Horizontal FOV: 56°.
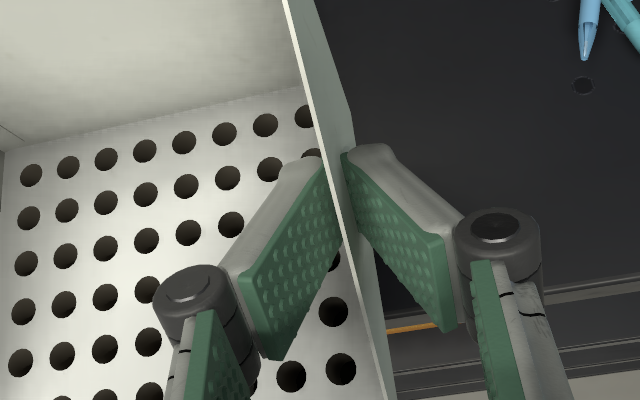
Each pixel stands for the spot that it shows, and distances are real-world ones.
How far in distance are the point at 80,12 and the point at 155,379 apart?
10.6 centimetres

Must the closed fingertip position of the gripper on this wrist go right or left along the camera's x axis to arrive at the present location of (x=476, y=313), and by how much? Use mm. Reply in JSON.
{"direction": "right", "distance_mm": 20}

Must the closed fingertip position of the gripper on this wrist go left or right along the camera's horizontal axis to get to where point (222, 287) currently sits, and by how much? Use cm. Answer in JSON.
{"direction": "left", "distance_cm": 2.6}

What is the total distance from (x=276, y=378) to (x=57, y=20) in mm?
115

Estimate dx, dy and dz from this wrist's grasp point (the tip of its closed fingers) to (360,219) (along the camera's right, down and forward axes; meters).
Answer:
(0.004, 0.003, 0.000)

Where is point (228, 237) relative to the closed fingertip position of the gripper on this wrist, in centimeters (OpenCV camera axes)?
(-3.7, 1.1, 4.3)

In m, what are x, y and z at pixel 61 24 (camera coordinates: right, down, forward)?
(-0.069, -0.047, 0.161)

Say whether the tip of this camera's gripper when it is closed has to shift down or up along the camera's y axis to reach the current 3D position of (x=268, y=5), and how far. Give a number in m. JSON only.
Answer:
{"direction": "up", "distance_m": 0.055}

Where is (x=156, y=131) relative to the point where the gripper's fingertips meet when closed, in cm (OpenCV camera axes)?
(-6.3, -2.5, 5.1)

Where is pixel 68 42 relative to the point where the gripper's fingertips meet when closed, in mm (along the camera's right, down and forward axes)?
(-77, -46, 10)

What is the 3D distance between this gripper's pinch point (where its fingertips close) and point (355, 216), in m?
0.006

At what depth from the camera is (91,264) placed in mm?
197

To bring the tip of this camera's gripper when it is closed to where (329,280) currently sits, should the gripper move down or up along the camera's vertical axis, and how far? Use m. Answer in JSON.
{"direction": "down", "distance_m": 0.022}

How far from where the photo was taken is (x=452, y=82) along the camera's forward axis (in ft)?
0.869

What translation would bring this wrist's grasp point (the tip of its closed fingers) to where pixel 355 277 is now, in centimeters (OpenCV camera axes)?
(0.2, 1.7, -1.5)

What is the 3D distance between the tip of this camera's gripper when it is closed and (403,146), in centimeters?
10.8

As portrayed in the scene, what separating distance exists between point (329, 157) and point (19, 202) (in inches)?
5.24

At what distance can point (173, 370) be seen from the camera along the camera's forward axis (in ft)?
0.370

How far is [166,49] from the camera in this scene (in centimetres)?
17.7

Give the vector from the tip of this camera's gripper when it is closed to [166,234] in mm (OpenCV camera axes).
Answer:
(-56, 10, 37)
